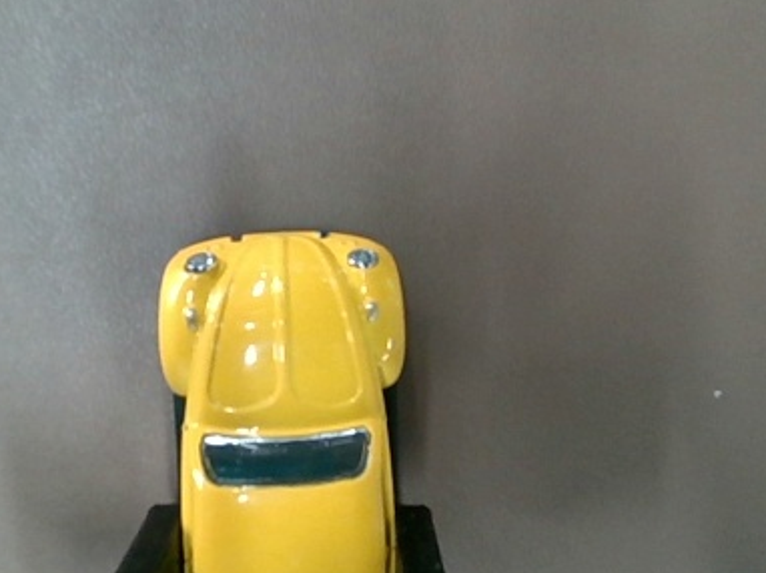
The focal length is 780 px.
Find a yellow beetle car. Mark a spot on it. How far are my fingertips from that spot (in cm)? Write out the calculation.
Where the fingertips would meet: pixel (288, 546), depth ≈ 16.4 cm
Yellow beetle car: pixel (279, 325), depth ≈ 13.2 cm
Ahead = object depth − fingertip depth = 13.2 − 16.4 = -3.2 cm
Right of the fingertips ≈ 0.1 cm
Down from the fingertips ≈ -5.0 cm
Total distance = √(ahead² + right² + down²) = √((-3.2)² + 0.1² + (-5.0)²) = 5.9 cm
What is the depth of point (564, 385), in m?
0.170
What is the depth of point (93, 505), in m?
0.162
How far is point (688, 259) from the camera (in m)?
0.170
